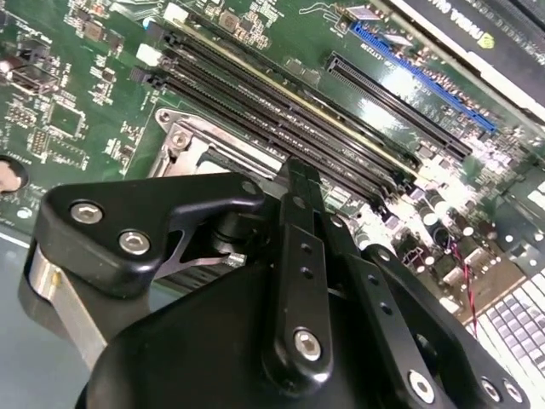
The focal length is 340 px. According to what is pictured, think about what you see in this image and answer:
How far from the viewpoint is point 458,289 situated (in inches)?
8.43

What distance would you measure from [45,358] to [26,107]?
162 millimetres

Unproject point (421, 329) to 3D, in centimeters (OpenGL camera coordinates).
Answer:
(4.2, -3.5, -9.4)

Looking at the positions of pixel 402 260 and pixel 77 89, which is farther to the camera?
pixel 402 260

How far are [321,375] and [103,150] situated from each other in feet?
0.573

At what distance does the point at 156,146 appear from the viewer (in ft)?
0.609

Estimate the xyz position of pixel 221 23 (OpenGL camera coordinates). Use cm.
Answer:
(-2.3, 8.2, -15.4)

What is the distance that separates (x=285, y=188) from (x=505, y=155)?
13.7 centimetres

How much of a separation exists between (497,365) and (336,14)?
147 millimetres

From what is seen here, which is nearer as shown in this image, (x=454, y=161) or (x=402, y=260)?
(x=454, y=161)

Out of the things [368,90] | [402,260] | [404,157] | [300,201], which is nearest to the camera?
[300,201]

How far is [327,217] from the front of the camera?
122 mm

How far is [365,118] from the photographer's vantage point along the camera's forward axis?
17.6 centimetres

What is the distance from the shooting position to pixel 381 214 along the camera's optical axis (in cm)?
19.0

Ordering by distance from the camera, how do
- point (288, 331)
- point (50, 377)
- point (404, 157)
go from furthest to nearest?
point (50, 377) > point (404, 157) > point (288, 331)

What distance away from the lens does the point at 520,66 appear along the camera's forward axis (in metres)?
0.098

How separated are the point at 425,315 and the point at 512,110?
6.8 centimetres

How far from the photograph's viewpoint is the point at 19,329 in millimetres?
205

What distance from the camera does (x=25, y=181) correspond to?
0.195 m

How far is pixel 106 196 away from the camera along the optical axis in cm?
7.9

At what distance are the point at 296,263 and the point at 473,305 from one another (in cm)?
17.4

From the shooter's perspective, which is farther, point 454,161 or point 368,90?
point 454,161

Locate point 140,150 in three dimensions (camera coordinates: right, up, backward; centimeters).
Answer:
(-7.3, 2.9, -18.7)
